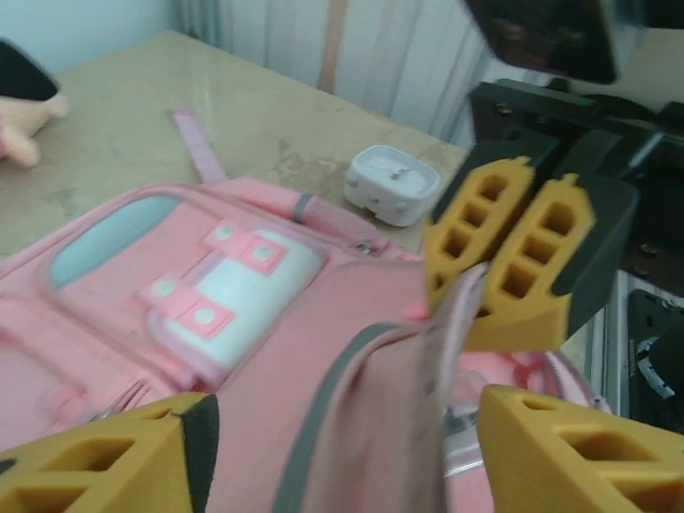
Q: Measure how much further back the surface at (432, 176) is relative to the surface at (503, 138).
A: The surface at (432, 176) is farther by 12.4 inches.
Q: Which has the larger distance to the camera, the surface at (81, 62) or the surface at (472, 477)?
A: The surface at (81, 62) is the farther one.
Q: Does the surface at (654, 291) or the surface at (650, 216) sit farther from the camera?
A: The surface at (654, 291) sits farther back.
Q: Estimate the distance from the camera to the surface at (630, 246).
A: I'd estimate 5.6 inches.
